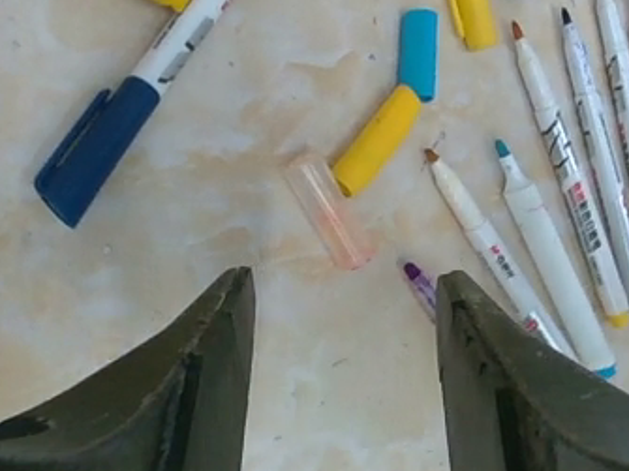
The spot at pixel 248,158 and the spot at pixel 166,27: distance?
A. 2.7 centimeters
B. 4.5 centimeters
B.
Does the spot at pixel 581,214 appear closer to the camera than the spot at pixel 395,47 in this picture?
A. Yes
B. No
B.
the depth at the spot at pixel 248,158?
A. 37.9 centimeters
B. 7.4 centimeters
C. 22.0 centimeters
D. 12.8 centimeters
C.
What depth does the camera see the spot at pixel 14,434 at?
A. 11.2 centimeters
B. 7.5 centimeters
B.
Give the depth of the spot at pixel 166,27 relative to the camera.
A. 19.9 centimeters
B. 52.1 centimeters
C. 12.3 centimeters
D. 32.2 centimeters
A.
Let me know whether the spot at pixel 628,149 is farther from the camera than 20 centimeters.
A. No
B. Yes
B.
